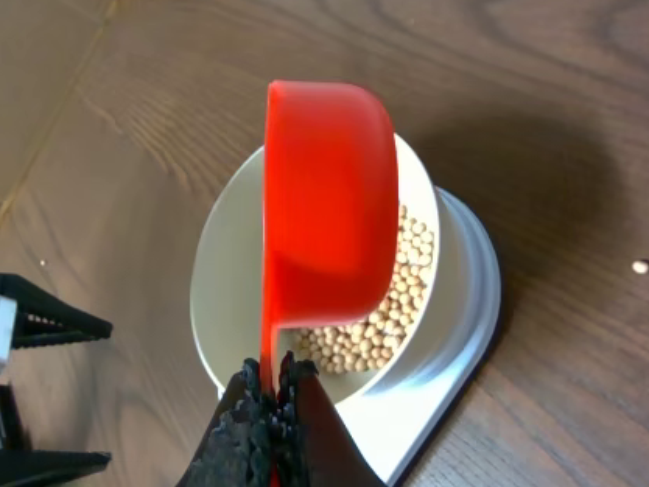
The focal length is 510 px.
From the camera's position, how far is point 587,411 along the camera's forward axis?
0.268 metres

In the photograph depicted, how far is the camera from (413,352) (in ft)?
0.765

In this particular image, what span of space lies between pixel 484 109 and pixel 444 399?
190 mm

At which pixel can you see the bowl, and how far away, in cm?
(215, 263), 32.5 cm

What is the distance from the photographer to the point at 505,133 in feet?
1.107

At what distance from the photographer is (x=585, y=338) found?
27.8 centimetres

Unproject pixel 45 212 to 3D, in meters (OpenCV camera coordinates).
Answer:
(-0.453, -0.050, 0.769)

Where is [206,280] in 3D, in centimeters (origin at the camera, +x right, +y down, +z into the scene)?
(-7.6, 2.4, 31.8)

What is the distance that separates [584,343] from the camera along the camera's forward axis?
0.277 meters

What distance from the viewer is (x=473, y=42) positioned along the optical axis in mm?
372

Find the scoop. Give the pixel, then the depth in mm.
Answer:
(329, 218), 96 mm

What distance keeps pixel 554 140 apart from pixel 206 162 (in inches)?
13.39

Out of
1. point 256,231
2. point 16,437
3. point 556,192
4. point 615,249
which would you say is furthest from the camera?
point 16,437

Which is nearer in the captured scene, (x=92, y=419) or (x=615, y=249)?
(x=615, y=249)

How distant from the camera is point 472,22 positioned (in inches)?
14.88

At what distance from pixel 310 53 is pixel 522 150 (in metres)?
0.237

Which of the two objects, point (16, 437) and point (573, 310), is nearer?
point (573, 310)

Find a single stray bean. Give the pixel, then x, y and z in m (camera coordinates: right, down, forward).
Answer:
[641, 268], at (0.156, 0.012, 0.272)

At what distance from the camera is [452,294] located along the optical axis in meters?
0.252

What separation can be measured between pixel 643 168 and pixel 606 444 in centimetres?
14.1
